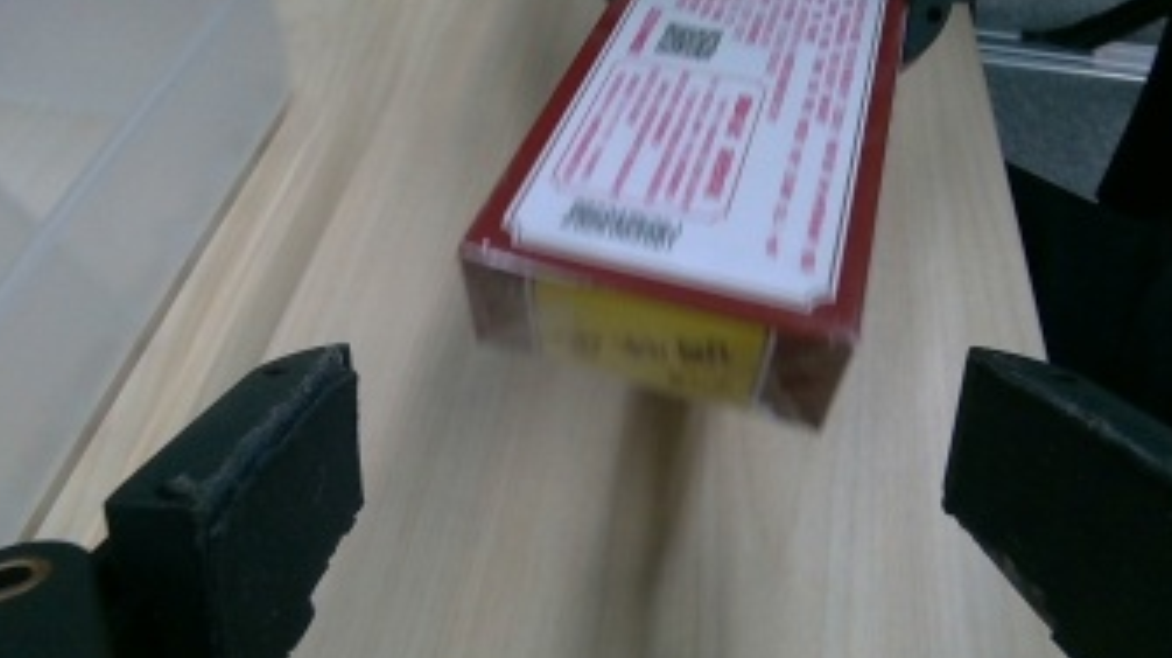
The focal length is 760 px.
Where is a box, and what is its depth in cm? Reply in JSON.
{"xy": [666, 243], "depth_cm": 11.7}
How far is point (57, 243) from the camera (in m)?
0.148
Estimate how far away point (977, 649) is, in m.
0.157
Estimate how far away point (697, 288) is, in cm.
11.2
